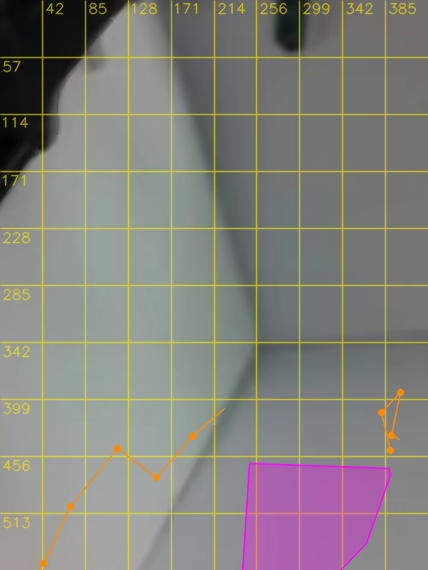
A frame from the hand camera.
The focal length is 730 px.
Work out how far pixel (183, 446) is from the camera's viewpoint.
68.3 cm.
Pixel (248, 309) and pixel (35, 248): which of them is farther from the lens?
Pixel (248, 309).
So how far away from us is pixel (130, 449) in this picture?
59.4 cm.
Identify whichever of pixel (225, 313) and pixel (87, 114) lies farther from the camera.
Pixel (225, 313).
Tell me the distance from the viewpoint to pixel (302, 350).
87.3 cm.
